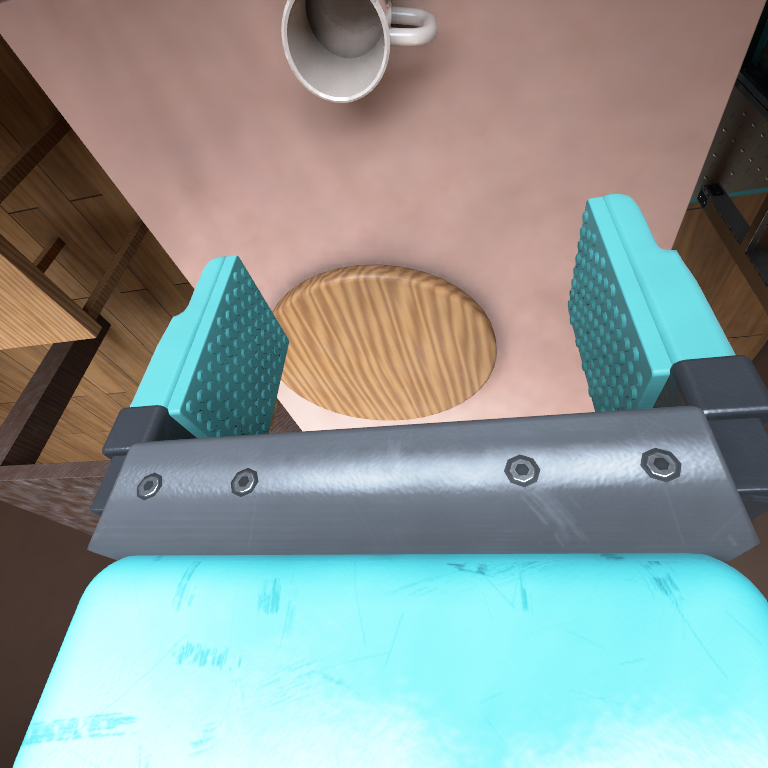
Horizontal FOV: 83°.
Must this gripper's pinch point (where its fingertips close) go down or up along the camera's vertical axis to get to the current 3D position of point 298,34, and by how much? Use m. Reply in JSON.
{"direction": "up", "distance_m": 0.249}

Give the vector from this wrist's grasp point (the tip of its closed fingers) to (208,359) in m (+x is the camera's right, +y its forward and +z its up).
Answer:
(-0.050, -0.023, -0.024)

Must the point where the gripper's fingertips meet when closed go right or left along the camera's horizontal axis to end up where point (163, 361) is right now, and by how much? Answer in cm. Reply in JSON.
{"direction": "left", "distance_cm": 5.9}

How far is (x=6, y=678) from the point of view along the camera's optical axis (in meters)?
3.41

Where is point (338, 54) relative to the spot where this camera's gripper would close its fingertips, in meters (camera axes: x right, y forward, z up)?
(-0.048, 0.262, 0.265)

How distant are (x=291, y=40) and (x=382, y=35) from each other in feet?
0.29

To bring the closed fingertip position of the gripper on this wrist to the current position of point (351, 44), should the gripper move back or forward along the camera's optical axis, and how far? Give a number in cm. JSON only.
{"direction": "forward", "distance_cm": 25.6}

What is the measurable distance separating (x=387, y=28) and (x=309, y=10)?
10.2cm

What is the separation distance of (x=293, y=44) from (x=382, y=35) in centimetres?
8.6

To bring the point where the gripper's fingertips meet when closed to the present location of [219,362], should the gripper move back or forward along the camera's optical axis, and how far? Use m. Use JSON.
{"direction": "back", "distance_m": 0.020}

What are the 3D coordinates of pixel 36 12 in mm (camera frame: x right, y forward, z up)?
(-304, 381, 325)

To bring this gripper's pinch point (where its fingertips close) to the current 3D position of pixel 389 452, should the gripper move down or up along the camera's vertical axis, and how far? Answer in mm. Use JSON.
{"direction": "down", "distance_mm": 40}

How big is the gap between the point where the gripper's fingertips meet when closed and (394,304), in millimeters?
484

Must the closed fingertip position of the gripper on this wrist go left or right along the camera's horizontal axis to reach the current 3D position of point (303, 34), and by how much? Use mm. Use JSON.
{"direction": "left", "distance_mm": 74}

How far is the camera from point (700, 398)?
0.07 metres

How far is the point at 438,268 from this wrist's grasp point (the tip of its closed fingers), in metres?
0.48

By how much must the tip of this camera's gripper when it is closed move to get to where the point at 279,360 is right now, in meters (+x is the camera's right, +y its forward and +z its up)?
(-0.042, 0.014, -0.022)

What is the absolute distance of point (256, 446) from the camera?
7.4 centimetres

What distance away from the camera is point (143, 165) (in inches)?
19.36

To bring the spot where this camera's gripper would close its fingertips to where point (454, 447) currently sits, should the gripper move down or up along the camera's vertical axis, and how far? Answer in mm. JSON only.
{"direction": "down", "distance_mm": 39}
